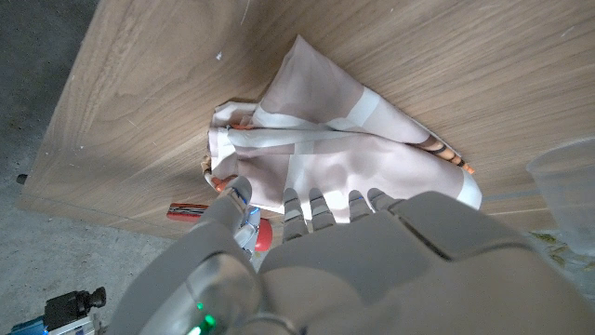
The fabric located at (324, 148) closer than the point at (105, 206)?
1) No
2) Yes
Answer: 2)
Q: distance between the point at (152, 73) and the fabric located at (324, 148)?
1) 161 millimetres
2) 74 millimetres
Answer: 1)
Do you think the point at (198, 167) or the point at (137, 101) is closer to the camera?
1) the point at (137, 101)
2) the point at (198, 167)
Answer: 1)
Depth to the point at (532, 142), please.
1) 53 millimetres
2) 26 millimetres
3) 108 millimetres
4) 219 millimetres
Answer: 4)
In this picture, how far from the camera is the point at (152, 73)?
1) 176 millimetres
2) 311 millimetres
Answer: 1)
